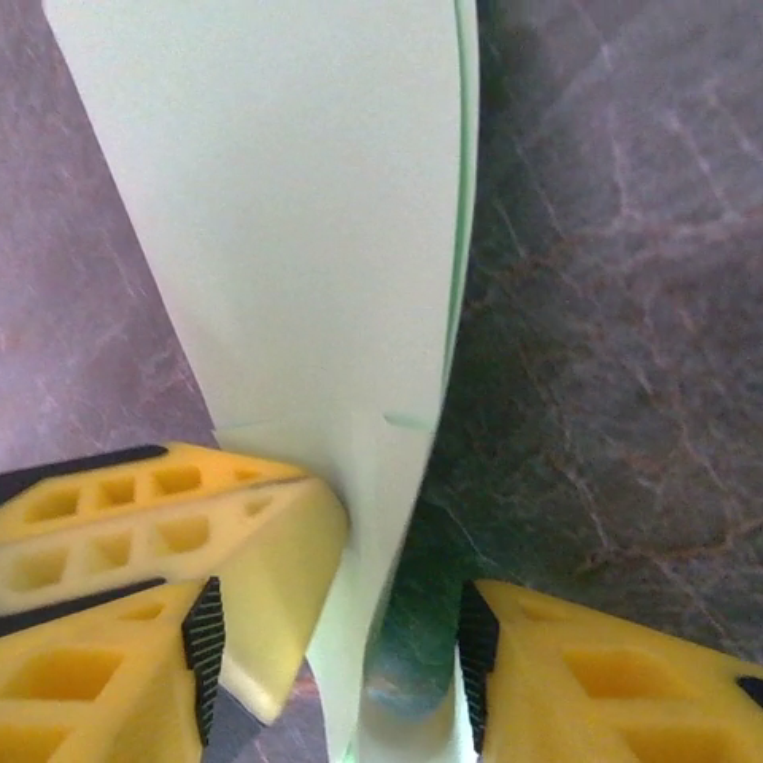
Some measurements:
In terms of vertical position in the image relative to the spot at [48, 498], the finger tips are further down.
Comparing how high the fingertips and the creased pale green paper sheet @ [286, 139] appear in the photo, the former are lower.
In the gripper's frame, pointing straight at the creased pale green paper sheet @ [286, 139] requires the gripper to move up.
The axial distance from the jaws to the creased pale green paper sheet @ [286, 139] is 37 millimeters.
